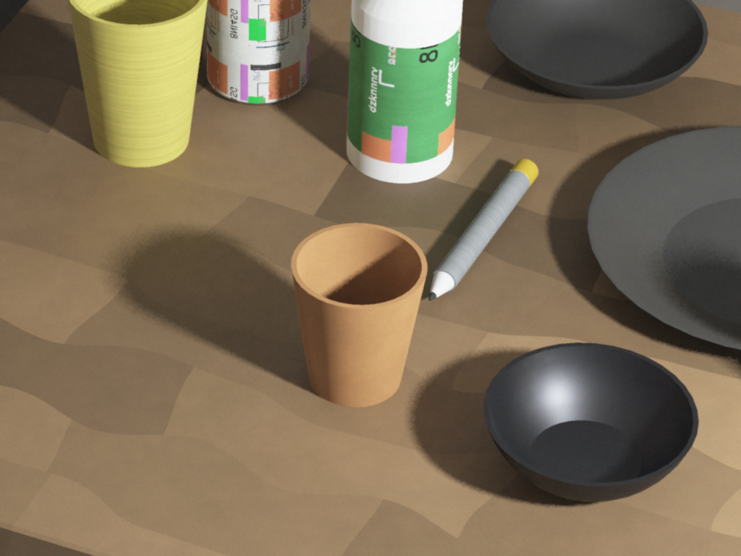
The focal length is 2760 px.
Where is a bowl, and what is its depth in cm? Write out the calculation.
Pixel: (598, 43)
Edge pixels: (498, 49), (703, 49)
Apparent span = 703 - 498 = 205 px
True span: about 13.3 cm
Distance = focal length * true span / apparent span = 2760 * 13.3 / 205 = 179.1 cm
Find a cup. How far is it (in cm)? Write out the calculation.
Pixel: (357, 336)
Edge pixels: (352, 223), (380, 402)
Apparent span = sqrt((380 - 352)^2 + (402 - 223)^2) = 181 px
True span: about 10.2 cm
Distance = focal length * true span / apparent span = 2760 * 10.2 / 181 = 155.5 cm
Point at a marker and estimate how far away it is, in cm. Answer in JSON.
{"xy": [483, 228], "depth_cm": 165.6}
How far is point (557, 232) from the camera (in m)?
1.679
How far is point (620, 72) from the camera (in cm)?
180.8
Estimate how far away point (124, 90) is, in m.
1.672
